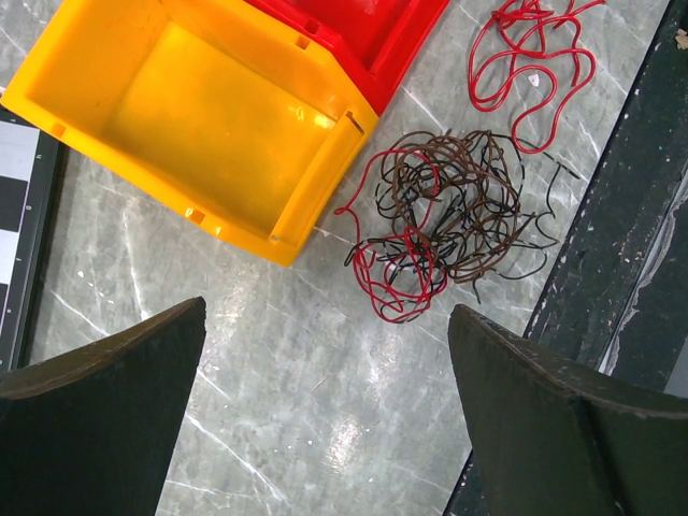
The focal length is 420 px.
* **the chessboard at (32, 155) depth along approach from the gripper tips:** 15.0 cm.
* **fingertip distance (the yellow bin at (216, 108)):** 22.0 cm.
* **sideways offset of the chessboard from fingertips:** 20.6 cm to the left.
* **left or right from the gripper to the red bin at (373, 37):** Right.
